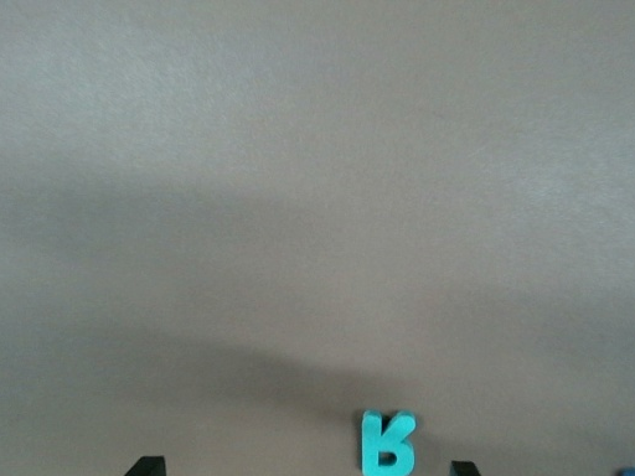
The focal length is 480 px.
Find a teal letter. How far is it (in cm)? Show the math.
Pixel: (388, 453)
Opposite edges: (362, 445), (412, 445)
Span in pixels = 412 − 362 = 50 px
Real span ≈ 2.4 cm
Depth = focal length × real span ÷ span in pixels = 480 × 2.4 ÷ 50 = 23.0 cm
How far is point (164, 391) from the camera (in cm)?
24.4
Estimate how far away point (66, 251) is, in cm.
23.4
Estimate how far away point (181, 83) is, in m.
0.21
